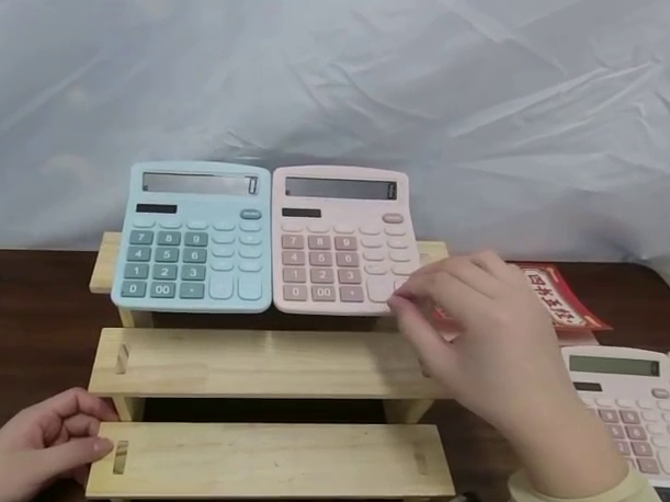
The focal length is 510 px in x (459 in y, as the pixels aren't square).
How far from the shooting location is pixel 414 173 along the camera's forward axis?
0.542 m

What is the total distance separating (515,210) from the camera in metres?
0.595

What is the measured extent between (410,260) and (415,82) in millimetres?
169

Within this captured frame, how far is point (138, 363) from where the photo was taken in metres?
0.390

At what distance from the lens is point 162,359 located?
1.298 feet

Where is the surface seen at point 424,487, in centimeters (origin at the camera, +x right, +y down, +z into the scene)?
(7.2, 21.6, 41.8)

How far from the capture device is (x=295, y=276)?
1.283 ft

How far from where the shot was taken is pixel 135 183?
41.0 cm

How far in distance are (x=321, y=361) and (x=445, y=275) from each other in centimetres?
14.2

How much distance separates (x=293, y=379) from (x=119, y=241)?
188 millimetres

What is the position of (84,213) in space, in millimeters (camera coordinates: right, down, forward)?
(-303, -51, 583)

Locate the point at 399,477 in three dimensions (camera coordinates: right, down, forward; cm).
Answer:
(5.3, 20.9, 42.1)

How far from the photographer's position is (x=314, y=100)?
1.509 feet

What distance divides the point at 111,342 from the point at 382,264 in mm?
235

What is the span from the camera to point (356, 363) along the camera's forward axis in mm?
430

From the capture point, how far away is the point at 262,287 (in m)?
0.381

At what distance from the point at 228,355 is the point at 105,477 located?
5.67 inches

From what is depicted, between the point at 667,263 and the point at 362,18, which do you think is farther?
the point at 667,263

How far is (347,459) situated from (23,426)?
0.266m
